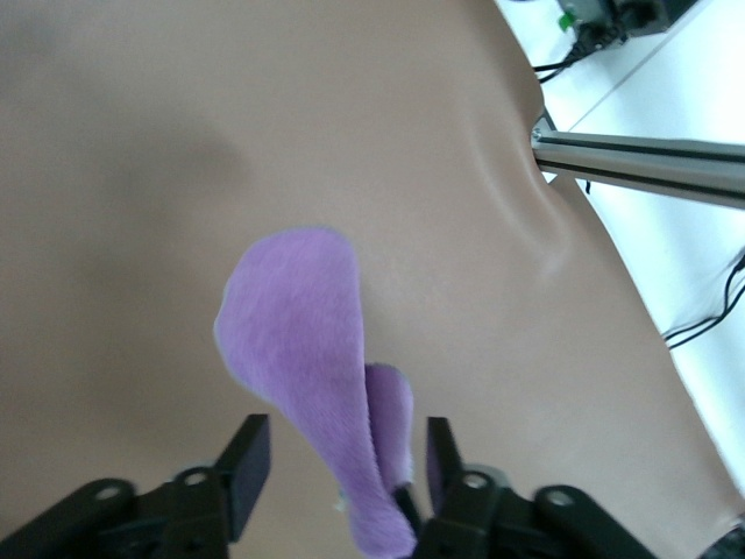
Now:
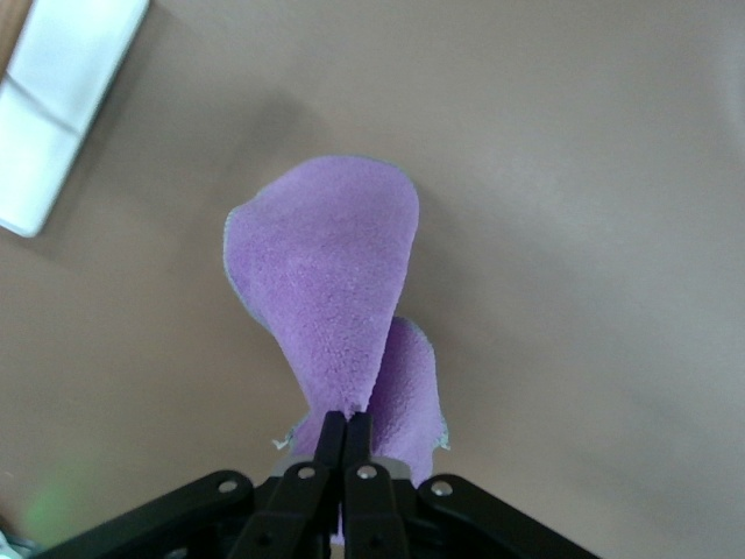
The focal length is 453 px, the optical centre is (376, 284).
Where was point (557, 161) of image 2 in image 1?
[334, 138]
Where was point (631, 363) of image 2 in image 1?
[394, 346]
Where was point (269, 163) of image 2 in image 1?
[43, 62]
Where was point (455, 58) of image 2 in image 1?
[249, 21]
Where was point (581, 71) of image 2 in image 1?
[357, 67]
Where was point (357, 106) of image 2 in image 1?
[150, 35]
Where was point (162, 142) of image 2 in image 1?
out of view
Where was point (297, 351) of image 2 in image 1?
moved
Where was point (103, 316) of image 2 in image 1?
out of view
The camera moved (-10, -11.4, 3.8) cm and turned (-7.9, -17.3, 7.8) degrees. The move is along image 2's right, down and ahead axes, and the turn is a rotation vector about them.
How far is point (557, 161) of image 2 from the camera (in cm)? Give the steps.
Match in image 1: (334, 138)
Lens distortion: small
With the camera's turn undone = (334, 138) rotated by (7.9, 17.3, -7.8) degrees = (448, 61)
Shift in x = 448 − 557 = -109 px
Pixels from centre = 448 − 376 = 72 px
Depth = (focal length × move right − pixels from centre × move ahead) / shift = (453 × (-10) − 72 × 3.8) / (-109) = (-4530 − 273.6) / (-109) = -4803.6 / (-109) = 44.1 cm
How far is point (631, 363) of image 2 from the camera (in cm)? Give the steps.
Match in image 1: (394, 346)
Lens distortion: small
With the camera's turn undone = (394, 346) rotated by (7.9, 17.3, -7.8) degrees = (541, 272)
Shift in y = 272 − 363 = -91 px
Pixels from centre = 272 − 284 = -12 px
Depth = (focal length × move down − pixels from centre × move ahead) / shift = (453 × (-11.4) − (-12) × 3.8) / (-91) = (-5164.2 − (-45.6)) / (-91) = -5118.6 / (-91) = 56.2 cm
